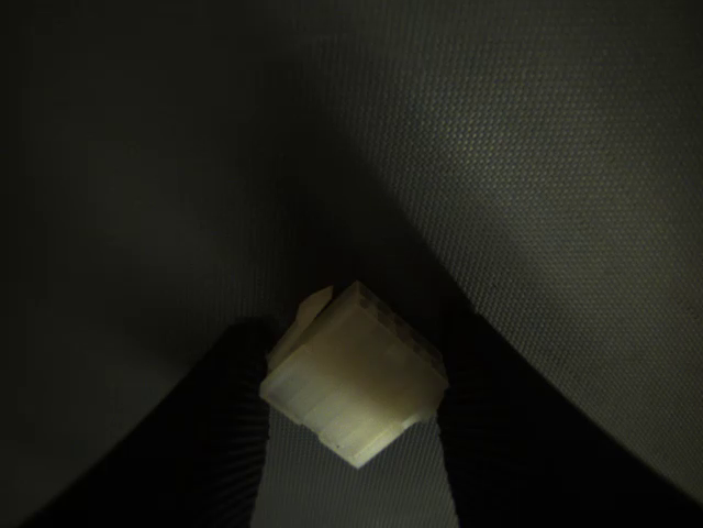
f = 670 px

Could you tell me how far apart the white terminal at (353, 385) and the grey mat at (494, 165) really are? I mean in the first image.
46 mm
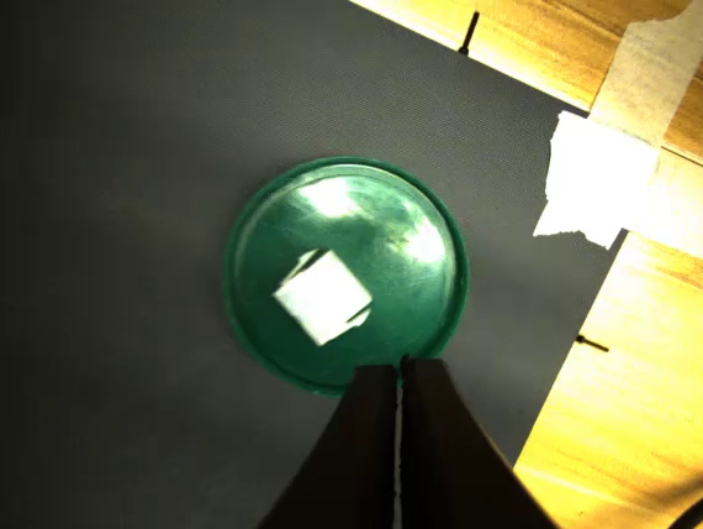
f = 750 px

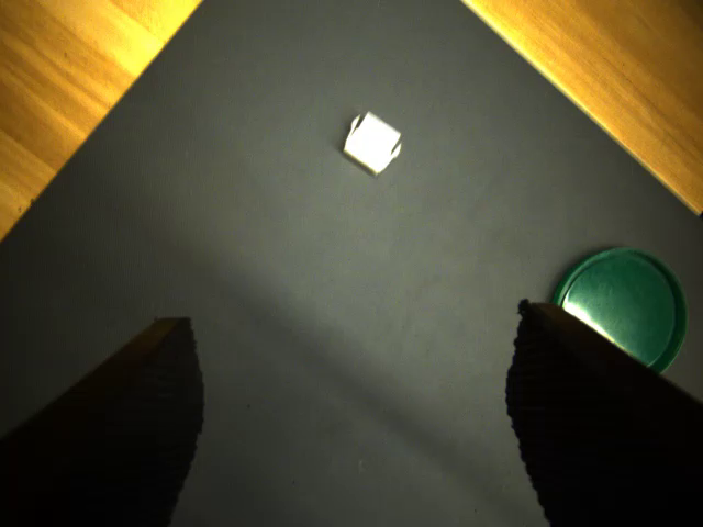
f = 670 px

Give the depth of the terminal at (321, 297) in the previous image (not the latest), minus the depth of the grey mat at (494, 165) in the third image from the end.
87 mm
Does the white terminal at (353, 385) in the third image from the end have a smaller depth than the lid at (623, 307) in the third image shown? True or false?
True
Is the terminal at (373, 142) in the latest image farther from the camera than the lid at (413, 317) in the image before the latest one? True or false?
True
